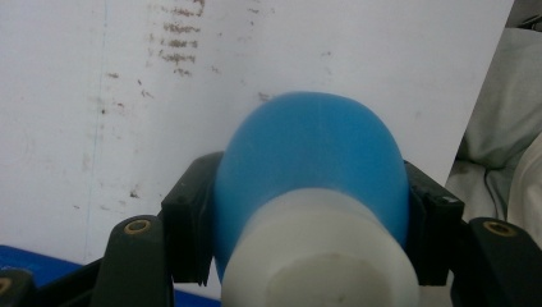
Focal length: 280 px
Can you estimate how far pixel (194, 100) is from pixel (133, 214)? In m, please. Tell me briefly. The segment joining pixel (133, 214) and pixel (194, 100) has a length of 0.118m.
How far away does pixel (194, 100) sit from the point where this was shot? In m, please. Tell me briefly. In this image, the depth of pixel (194, 100) is roughly 0.226m.
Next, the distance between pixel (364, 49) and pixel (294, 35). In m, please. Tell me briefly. The vector from pixel (364, 49) to pixel (294, 35) has a length of 0.054m.
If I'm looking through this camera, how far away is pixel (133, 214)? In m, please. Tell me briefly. The camera sees pixel (133, 214) at a depth of 0.249m.
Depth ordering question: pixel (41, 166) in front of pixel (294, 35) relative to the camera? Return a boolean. False
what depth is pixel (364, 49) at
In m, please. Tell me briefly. The estimated depth of pixel (364, 49) from the camera is 0.209m.
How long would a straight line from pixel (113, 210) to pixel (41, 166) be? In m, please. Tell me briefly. The actual distance between pixel (113, 210) and pixel (41, 166) is close to 0.075m.
